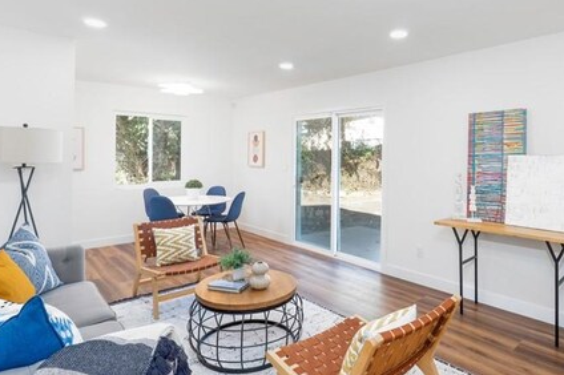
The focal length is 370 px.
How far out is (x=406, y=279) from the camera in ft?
14.1

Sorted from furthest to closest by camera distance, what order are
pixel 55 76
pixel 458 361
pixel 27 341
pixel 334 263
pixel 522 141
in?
pixel 334 263, pixel 55 76, pixel 522 141, pixel 458 361, pixel 27 341

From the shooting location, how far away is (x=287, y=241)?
20.2 feet

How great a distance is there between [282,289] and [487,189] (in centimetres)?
216

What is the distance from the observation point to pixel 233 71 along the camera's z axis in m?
4.76

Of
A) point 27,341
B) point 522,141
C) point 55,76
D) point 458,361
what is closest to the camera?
point 27,341

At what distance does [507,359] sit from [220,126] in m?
5.84

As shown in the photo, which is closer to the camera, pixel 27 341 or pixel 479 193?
pixel 27 341

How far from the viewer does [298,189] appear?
235 inches

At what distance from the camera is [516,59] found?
123 inches

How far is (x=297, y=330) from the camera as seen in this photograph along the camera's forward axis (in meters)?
3.08

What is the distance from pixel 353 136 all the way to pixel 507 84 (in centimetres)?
213

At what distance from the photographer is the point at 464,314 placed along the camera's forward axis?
334cm

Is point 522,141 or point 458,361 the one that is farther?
point 522,141

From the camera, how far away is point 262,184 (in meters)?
6.65

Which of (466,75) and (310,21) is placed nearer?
(310,21)

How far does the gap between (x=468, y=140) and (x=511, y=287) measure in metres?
1.43

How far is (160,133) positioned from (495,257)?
5395 mm

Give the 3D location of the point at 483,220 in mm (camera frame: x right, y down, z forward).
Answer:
(1921, 304, 3383)

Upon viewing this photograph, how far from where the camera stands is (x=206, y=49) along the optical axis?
151 inches

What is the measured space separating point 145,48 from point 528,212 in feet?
13.1

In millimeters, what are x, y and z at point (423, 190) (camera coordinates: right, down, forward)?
(1597, 28, 4030)

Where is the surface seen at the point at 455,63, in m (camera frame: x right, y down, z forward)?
(1.83, -1.31, 3.60)
